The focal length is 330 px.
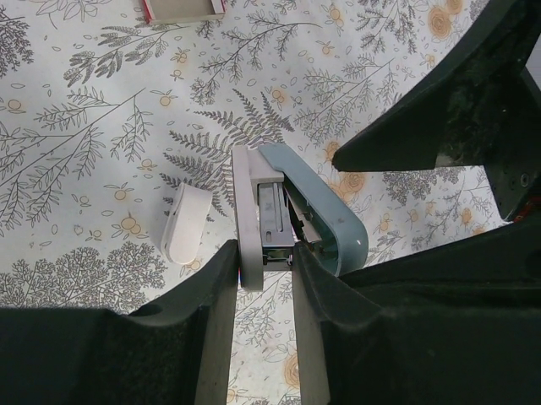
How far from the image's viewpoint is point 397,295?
11.4cm

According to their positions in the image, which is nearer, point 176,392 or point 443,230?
point 176,392

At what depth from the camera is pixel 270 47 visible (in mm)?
318

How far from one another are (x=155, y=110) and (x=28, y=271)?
0.158 metres

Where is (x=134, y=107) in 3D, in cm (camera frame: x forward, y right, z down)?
(27.1, -11.4, -8.3)

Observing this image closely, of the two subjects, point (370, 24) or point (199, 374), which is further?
point (370, 24)

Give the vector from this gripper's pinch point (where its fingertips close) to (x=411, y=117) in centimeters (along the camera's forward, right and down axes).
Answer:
(0.7, 7.0, -6.1)

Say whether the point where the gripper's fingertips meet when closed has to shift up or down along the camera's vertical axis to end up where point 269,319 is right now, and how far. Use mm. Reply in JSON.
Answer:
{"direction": "down", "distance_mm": 92}

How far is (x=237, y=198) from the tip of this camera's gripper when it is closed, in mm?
26

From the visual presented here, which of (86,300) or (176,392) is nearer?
(176,392)

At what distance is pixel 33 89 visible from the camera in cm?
24.3

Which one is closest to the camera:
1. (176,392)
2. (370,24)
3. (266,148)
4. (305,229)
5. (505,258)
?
(176,392)

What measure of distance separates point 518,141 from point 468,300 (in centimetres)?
8.2

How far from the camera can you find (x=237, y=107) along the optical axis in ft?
1.006

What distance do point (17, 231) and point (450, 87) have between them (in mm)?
293

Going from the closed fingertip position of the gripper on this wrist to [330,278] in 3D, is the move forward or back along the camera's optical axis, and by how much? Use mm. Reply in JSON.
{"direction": "back", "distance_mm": 49}

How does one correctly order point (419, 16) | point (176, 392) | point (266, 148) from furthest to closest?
point (419, 16) > point (266, 148) > point (176, 392)

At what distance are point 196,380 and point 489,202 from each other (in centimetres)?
50.0

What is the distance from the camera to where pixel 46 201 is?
0.811 feet

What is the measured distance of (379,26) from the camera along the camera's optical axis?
0.371 meters

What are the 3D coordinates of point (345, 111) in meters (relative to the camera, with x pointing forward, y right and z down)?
(0.354, 0.079, -0.103)

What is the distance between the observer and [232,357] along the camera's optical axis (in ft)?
1.008

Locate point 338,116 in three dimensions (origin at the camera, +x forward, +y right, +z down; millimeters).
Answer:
(350, 71, -96)

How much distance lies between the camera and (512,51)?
13.0cm

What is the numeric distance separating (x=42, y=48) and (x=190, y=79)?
0.362 feet

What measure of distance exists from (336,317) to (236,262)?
0.202 feet

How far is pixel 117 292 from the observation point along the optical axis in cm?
26.7
